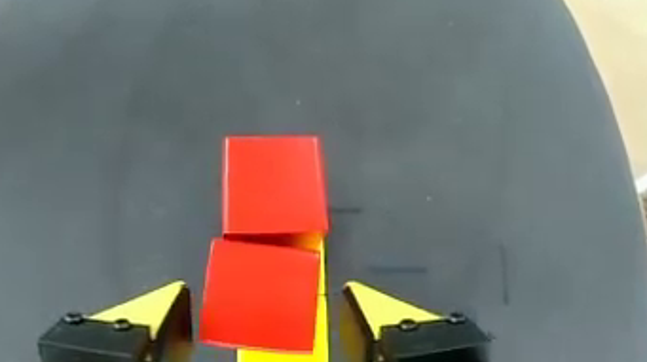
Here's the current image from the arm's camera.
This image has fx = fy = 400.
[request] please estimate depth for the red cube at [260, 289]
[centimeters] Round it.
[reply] ~10cm
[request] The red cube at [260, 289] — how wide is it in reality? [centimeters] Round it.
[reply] ~3cm
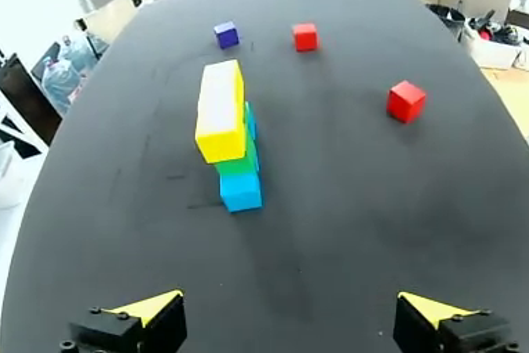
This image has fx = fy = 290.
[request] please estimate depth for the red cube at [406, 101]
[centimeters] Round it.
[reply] ~28cm
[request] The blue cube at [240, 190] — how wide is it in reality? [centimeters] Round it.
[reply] ~3cm
